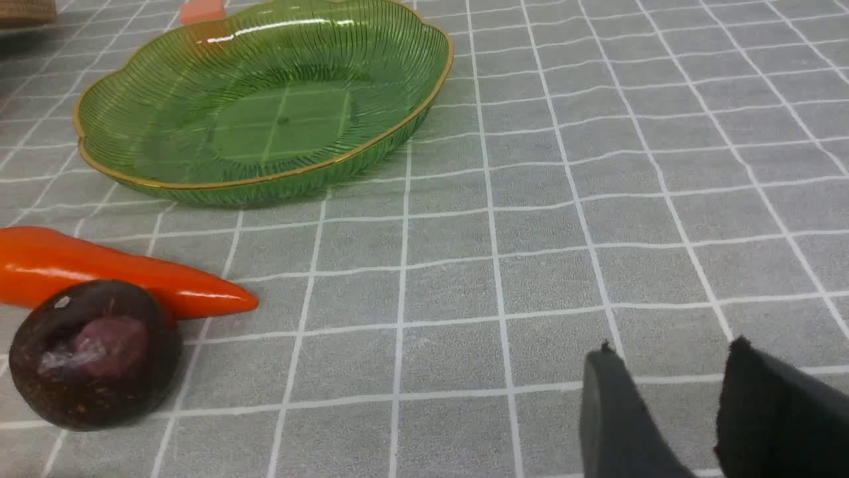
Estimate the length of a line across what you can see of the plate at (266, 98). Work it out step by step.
Physical size ≈ 23.4 cm
Edge pixels: (82, 157), (452, 50)
Apparent size = √((452 − 82)² + (157 − 50)²) = 385 px
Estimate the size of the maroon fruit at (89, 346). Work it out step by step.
Physical size ≈ 6.1 cm
Edge pixels: (57, 293), (133, 420)
Apparent size = √((133 − 57)² + (420 − 293)²) = 148 px
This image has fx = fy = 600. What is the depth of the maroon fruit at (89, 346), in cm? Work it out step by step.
Distance = focal length × physical size / apparent size = 600 × 6.1 / 148 = 24.7 cm
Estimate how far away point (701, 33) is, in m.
0.457
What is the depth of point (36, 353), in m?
0.231
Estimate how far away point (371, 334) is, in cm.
28.0
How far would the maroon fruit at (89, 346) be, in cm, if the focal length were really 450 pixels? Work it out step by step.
Distance = focal length × physical size / apparent size = 450 × 6.1 / 148 = 18.5 cm
